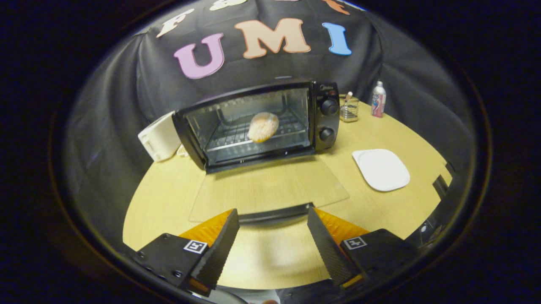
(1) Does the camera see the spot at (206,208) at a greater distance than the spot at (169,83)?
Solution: no
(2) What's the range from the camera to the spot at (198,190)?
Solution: approx. 29.2cm
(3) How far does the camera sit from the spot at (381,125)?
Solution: approx. 42.7cm
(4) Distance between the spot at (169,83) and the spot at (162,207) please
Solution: approx. 73.3cm
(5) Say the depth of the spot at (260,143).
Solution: approx. 31.9cm
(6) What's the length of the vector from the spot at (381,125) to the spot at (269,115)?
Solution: approx. 48.0cm
